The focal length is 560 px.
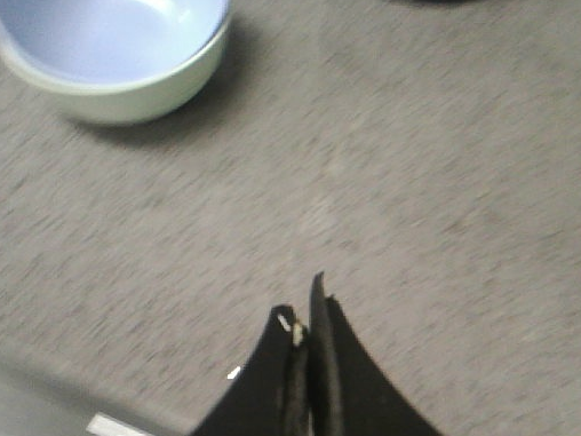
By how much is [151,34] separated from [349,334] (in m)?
0.336

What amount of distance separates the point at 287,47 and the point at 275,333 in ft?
1.067

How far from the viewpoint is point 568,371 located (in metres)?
0.262

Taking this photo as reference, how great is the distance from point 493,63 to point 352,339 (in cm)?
33.1

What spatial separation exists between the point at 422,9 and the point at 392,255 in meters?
0.211

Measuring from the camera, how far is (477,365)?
26.6 cm

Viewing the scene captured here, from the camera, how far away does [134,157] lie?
0.343 meters

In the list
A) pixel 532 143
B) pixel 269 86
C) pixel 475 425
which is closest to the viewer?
pixel 475 425

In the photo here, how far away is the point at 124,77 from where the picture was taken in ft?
1.162

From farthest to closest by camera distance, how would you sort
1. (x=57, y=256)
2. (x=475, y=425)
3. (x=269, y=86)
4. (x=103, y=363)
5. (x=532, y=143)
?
(x=269, y=86) > (x=532, y=143) > (x=57, y=256) > (x=103, y=363) > (x=475, y=425)

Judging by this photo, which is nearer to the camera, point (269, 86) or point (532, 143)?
point (532, 143)

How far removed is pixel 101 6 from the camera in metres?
0.377

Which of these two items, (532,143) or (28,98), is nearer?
(532,143)

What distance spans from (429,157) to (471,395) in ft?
0.457

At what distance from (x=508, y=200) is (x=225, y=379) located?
0.182 metres

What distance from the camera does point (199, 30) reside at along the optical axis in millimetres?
363

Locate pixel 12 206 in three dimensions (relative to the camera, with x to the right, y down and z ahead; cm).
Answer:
(-15.9, -0.7, 32.7)

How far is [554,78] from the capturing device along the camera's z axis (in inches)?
14.44

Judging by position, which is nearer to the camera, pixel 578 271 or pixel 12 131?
pixel 578 271

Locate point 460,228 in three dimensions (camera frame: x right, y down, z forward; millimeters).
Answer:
(93, 6, 307)

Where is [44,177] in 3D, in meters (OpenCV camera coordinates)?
(-0.146, -0.024, 0.338)

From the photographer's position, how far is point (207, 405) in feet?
0.858

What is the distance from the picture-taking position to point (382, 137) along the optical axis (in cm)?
34.4
